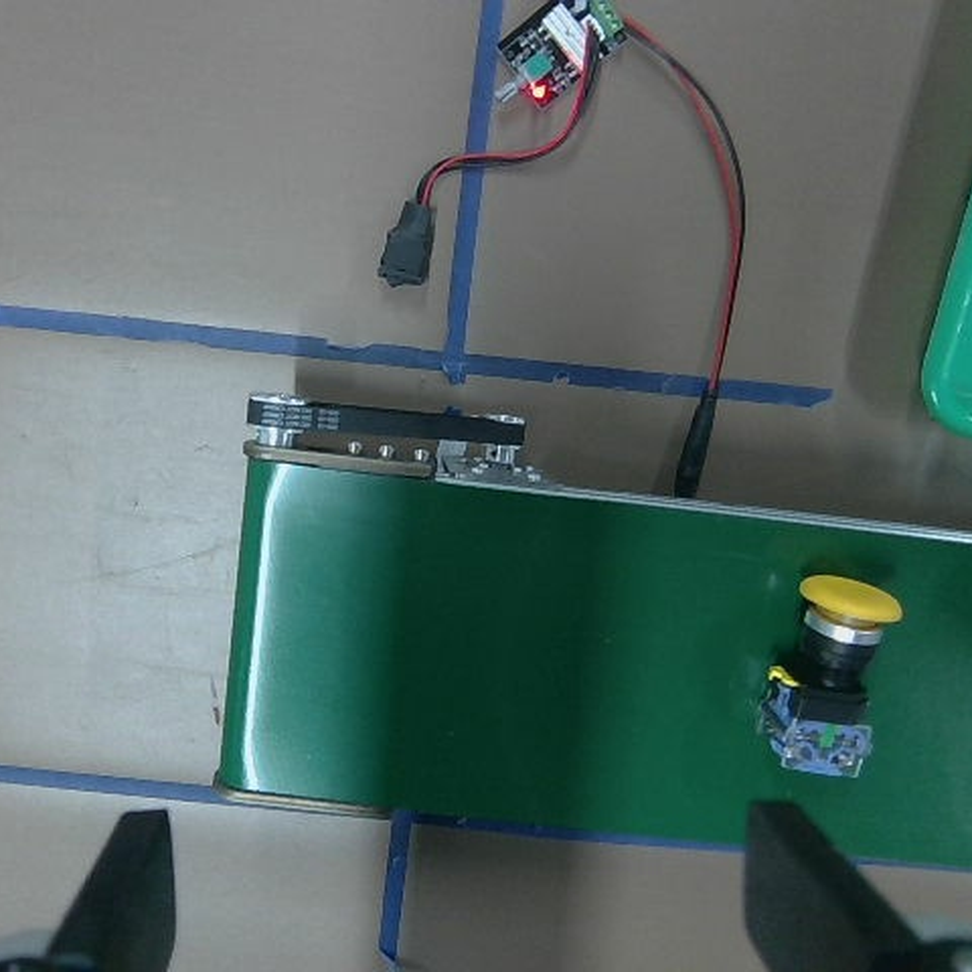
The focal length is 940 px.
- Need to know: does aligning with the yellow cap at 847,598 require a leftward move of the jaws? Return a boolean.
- False
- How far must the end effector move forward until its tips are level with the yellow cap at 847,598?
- About 9.0 in
